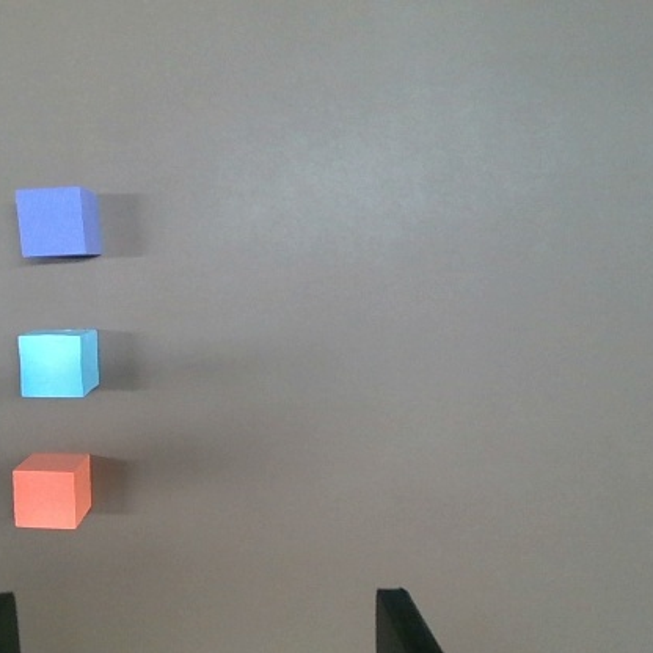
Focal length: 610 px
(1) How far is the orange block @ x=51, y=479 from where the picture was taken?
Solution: 59.4 cm.
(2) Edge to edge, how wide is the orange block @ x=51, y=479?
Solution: 7.4 cm.
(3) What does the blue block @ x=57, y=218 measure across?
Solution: 7.3 cm.
